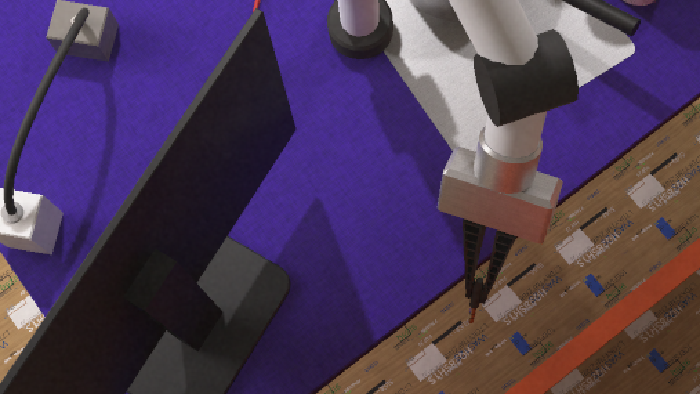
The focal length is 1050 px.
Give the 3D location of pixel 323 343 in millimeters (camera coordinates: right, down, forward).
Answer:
(-31, 175, 1262)

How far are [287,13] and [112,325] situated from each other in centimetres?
53.8

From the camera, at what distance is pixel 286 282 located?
4.185 feet

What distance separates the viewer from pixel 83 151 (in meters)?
1.35

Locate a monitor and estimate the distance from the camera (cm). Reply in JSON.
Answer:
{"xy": [140, 273], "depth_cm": 100.9}

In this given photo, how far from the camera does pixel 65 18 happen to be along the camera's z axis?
4.410ft

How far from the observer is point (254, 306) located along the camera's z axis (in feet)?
4.16

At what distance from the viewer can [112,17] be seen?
1366 mm

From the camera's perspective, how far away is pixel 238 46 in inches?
37.30

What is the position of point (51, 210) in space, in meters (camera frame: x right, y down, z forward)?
(-0.360, 0.017, 1.284)

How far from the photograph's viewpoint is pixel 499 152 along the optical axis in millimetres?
927

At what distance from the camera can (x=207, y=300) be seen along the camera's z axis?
46.46 inches
